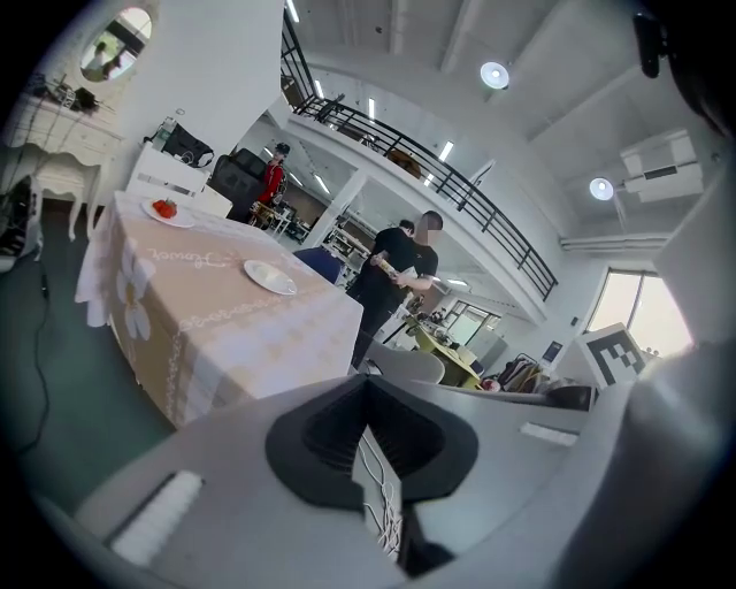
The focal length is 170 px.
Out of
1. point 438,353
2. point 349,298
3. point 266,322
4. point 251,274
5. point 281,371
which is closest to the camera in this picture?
point 281,371

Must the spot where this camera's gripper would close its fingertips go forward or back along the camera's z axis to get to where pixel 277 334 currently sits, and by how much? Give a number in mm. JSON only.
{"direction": "forward", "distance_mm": 152}

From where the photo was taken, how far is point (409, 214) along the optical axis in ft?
11.097

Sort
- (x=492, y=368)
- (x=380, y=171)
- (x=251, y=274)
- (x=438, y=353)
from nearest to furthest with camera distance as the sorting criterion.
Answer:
1. (x=251, y=274)
2. (x=438, y=353)
3. (x=380, y=171)
4. (x=492, y=368)

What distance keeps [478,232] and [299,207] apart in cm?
510.8

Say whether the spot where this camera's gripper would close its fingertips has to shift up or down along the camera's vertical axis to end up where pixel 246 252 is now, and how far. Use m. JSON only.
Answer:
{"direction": "up", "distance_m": 0.169}

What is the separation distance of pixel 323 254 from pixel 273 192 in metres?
1.288

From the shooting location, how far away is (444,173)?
3004 millimetres

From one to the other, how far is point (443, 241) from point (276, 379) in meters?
3.881

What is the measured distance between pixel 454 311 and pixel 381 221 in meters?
3.517

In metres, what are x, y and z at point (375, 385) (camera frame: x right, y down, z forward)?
(0.004, 0.052, 0.090)

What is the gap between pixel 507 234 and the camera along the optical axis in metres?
3.084

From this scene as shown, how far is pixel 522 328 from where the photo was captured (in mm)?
3489

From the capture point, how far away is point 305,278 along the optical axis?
60.1 centimetres

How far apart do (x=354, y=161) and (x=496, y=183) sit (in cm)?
312.8

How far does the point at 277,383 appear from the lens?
18.2 centimetres

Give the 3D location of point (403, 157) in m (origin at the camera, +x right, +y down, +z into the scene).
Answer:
(0.717, -2.799, 3.026)

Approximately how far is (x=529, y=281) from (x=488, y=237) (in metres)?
1.591

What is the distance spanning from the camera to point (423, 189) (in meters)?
2.810

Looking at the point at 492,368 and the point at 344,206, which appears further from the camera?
the point at 492,368

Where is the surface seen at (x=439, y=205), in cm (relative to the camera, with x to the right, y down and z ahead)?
(129.9, -158.4, 283.9)

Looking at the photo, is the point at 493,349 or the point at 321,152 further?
the point at 493,349

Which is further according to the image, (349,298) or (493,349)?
(493,349)

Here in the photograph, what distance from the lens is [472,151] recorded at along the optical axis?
2.959m

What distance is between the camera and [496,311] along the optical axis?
13.876 feet

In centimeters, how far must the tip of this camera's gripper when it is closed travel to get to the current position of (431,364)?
68.9

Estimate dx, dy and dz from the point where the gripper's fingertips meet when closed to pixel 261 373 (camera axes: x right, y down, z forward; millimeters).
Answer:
(-136, 44, 68)
